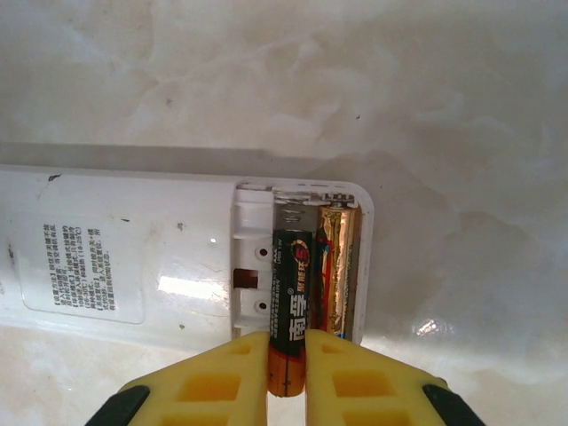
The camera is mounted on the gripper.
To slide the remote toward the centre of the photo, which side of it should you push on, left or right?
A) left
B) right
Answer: A) left
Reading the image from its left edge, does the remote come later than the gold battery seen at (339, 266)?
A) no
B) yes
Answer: A) no
